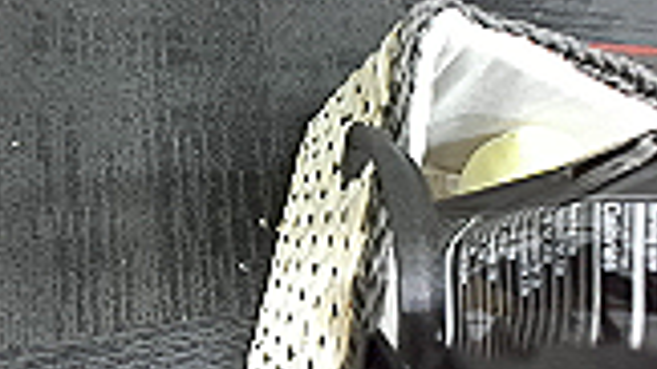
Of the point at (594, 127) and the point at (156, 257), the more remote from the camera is the point at (156, 257).
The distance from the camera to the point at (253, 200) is 304 millimeters.
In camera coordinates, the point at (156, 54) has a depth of 301 millimeters.
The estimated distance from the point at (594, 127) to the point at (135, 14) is 352 millimeters.
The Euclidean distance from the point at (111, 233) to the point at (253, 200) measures 108 millimeters.
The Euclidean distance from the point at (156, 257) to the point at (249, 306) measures 81 millimeters.
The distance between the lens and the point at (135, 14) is 302 millimeters.
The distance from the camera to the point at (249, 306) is 287 millimeters.
